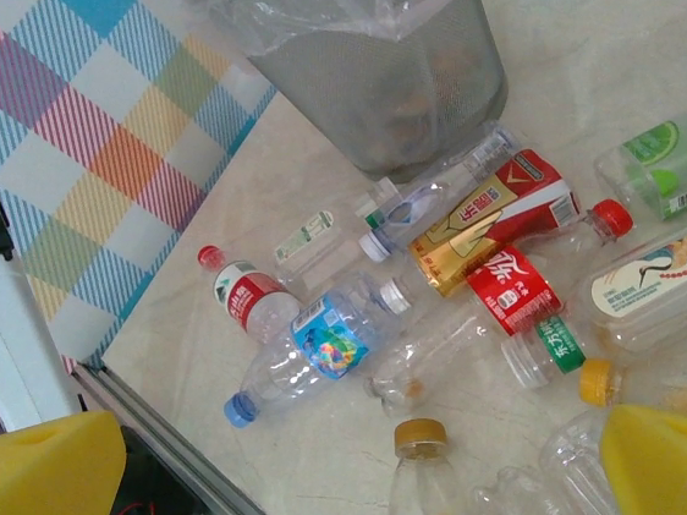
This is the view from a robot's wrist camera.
The distance from the camera to the NFC bottle at pixel (426, 496) is 32.8 cm.
Looking at the blue-labelled bottle at pixel (328, 343) and the checked side wall at pixel (103, 141), the one further back is the checked side wall.
Of the surface at (15, 75) and the bin at pixel (383, 67), the one with the larger depth is the surface at (15, 75).
Between the surface at (159, 230) and the surface at (208, 264), the one more in the foreground is the surface at (208, 264).
